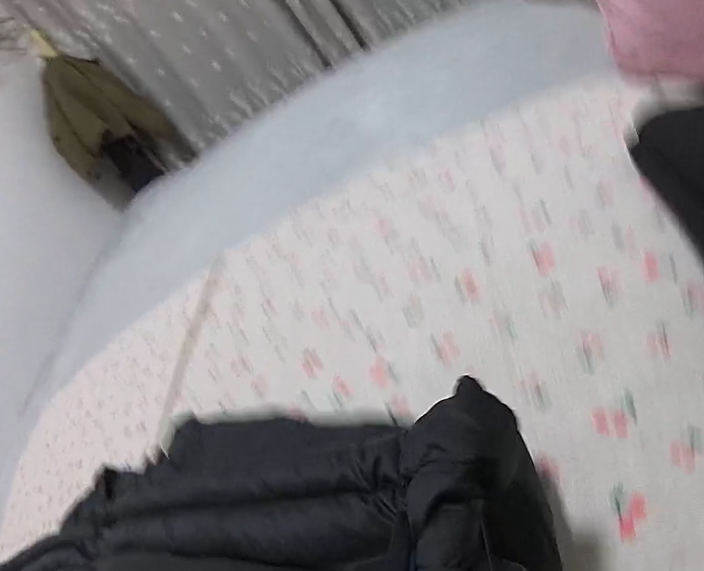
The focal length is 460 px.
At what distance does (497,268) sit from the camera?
0.926 ft

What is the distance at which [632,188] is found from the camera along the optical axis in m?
0.264

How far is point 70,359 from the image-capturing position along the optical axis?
85.1 centimetres

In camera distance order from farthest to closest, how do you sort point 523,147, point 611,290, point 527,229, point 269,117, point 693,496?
1. point 269,117
2. point 523,147
3. point 527,229
4. point 611,290
5. point 693,496

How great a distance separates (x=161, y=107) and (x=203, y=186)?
1789mm

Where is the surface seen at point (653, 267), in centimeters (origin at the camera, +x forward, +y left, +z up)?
(21.2, -15.8, 1.8)

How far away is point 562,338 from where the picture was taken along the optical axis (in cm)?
21.8

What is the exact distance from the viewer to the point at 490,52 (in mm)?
651

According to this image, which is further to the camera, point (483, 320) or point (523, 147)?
point (523, 147)

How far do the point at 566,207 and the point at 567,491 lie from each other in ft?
0.645

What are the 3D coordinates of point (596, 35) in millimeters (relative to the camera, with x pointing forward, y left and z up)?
(519, -307, 375)

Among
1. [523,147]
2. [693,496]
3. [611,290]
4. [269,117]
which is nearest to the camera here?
[693,496]

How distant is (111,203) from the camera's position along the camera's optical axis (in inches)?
93.50

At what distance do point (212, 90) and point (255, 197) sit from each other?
6.707ft

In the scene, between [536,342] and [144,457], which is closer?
[536,342]

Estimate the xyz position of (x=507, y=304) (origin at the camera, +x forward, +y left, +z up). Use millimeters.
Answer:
(257, -88, -9)

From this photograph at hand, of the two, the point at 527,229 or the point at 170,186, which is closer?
the point at 527,229

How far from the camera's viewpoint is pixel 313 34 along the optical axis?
2.187 m

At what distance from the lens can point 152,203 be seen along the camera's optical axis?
1.397 m

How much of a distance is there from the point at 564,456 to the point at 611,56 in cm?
49.3

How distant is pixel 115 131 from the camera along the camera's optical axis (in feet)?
7.040

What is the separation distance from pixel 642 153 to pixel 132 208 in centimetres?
178.7

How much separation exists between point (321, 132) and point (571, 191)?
1.793ft
